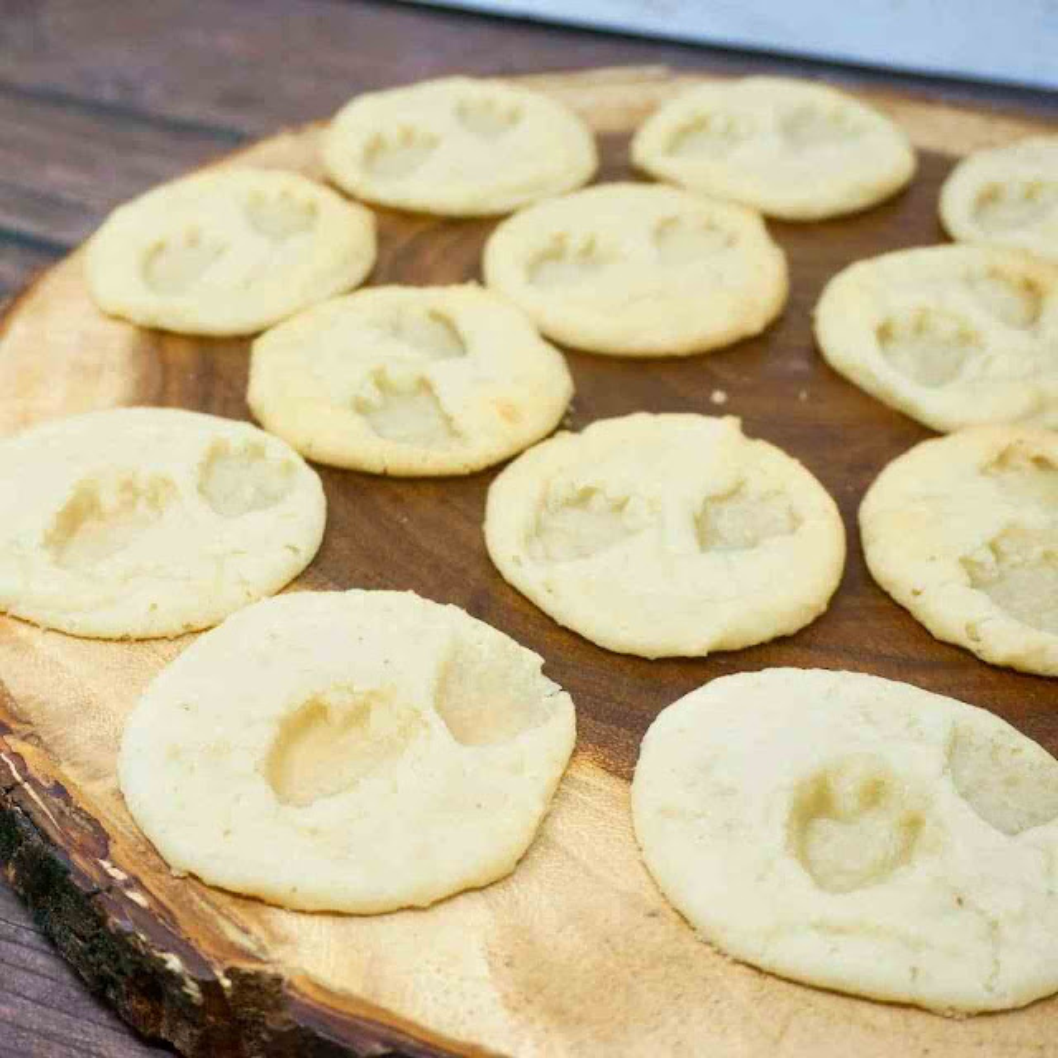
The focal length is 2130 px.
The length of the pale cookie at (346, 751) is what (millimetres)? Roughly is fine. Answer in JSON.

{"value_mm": 73}

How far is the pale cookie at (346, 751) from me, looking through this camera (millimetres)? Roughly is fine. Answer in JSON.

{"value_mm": 351}

